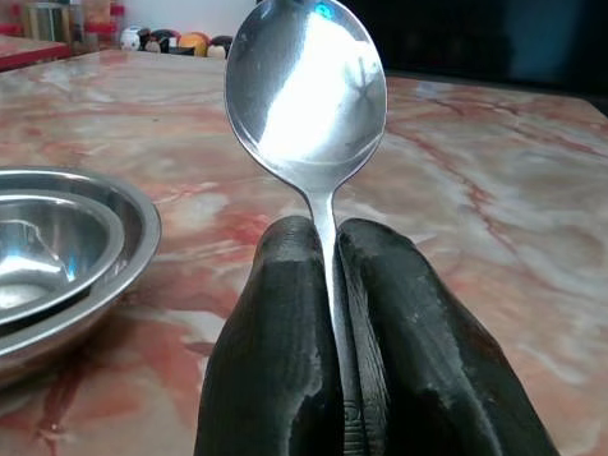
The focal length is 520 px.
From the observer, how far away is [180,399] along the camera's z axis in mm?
215

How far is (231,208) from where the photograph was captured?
0.378 m

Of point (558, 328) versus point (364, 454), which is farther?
point (558, 328)

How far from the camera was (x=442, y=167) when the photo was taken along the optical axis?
49.6cm

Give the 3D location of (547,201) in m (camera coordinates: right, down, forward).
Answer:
(0.201, -0.023, 0.441)

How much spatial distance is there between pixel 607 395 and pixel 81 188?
282mm

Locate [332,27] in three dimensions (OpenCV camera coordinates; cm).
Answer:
(0.7, -5.0, 12.6)

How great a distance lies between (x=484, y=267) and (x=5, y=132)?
46.2 centimetres

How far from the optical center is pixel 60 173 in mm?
294

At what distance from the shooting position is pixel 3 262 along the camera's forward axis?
0.254 metres

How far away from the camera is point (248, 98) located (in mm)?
123

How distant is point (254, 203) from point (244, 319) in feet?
1.055

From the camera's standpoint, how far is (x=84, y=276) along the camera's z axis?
8.38 inches

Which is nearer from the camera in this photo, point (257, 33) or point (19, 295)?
point (257, 33)

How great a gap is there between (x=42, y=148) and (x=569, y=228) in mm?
450

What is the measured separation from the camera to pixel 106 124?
54.1cm

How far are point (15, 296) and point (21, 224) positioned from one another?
4.1 cm

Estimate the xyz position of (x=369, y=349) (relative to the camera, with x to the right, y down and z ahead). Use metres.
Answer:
(0.009, 0.016, 0.071)

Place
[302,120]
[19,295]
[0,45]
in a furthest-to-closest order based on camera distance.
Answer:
[0,45], [19,295], [302,120]

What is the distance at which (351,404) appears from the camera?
73 millimetres

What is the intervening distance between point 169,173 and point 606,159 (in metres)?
0.454

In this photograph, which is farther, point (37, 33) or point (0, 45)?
point (37, 33)

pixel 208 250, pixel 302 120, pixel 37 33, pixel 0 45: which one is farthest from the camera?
pixel 37 33
